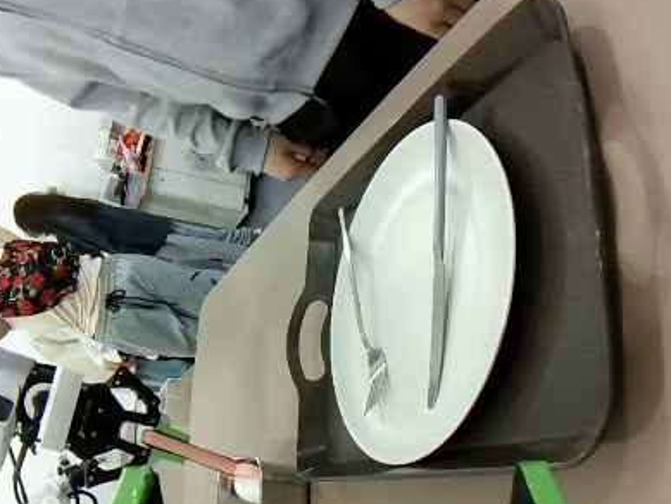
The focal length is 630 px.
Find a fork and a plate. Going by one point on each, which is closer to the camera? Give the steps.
Fork: at (375, 358), depth ≈ 50.6 cm
Plate: at (402, 430), depth ≈ 44.4 cm
Depths: 44.4 < 50.6
Answer: plate
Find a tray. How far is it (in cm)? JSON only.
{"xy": [516, 85], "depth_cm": 40.1}
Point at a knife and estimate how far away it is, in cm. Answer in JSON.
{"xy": [440, 102], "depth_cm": 43.1}
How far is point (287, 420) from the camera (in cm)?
71.8
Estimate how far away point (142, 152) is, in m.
4.260
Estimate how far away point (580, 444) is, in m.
0.293
